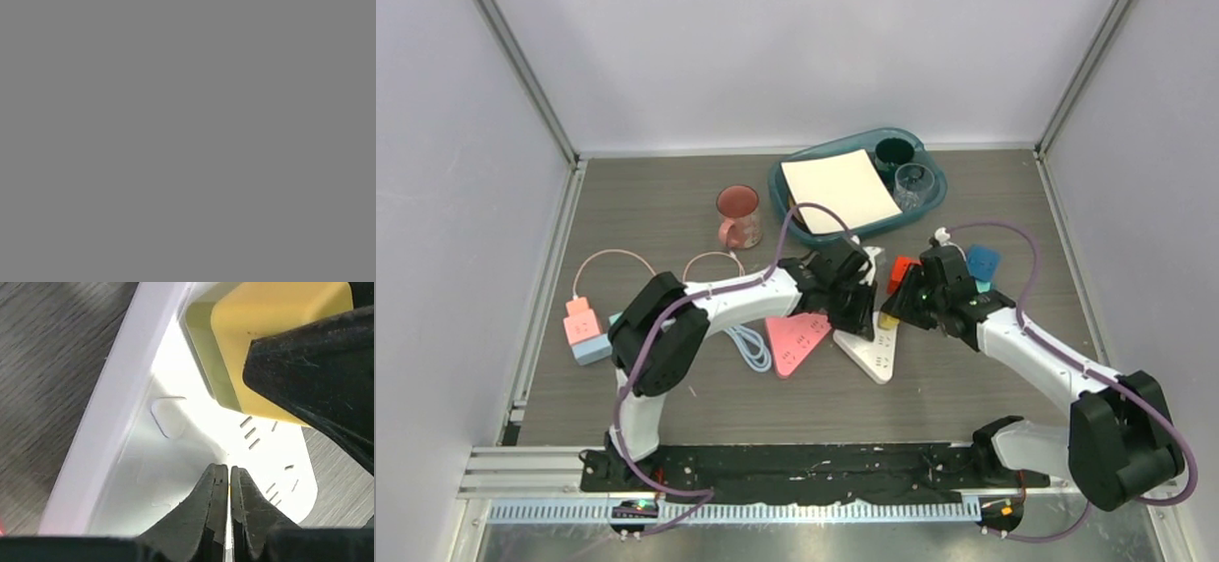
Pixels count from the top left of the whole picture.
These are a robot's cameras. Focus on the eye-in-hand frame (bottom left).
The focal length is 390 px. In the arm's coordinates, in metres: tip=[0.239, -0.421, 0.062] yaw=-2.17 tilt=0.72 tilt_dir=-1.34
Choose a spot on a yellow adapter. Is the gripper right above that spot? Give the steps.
Yellow adapter: at (262, 332)
Going straight down, the gripper lands at: (177, 434)
Error right in the picture ≈ -0.006 m, after correcting for the viewing angle (in raw pixels, the point is right of the landing spot)
Error up in the picture ≈ 0.057 m
Picture right, in the arm's axes = (cos(yaw), sin(yaw)) = (cos(-2.17), sin(-2.17)) = (-0.564, -0.826)
Picture up, in the arm's axes = (-sin(yaw), cos(yaw)) = (0.826, -0.564)
Move = error right × picture right + error up × picture up = -0.006 × (-0.564, -0.826) + 0.057 × (0.826, -0.564) = (0.050, -0.027) m
New position = tip + move = (0.239, -0.421) + (0.050, -0.027) = (0.289, -0.448) m
Length of the move = √(0.050² + (-0.027)²) = 0.057 m
Lined up (within 0.02 m)? 0.057 ≥ 0.02, so no
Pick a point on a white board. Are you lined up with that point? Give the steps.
White board: at (131, 453)
Going straight down, the gripper lands at: (177, 434)
Error right in the picture ≈ -0.036 m
Error up in the picture ≈ 0.017 m, after correcting for the viewing angle (in raw pixels, the point is below the landing spot)
Picture right, in the arm's axes = (cos(yaw), sin(yaw)) = (cos(-2.17), sin(-2.17)) = (-0.564, -0.826)
Picture up, in the arm's axes = (-sin(yaw), cos(yaw)) = (0.826, -0.564)
Move = error right × picture right + error up × picture up = -0.036 × (-0.564, -0.826) + 0.017 × (0.826, -0.564) = (0.034, 0.020) m
New position = tip + move = (0.239, -0.421) + (0.034, 0.020) = (0.273, -0.401) m
Length of the move = √(0.034² + 0.020²) = 0.039 m
Lined up (within 0.02 m)? 0.039 ≥ 0.02, so no
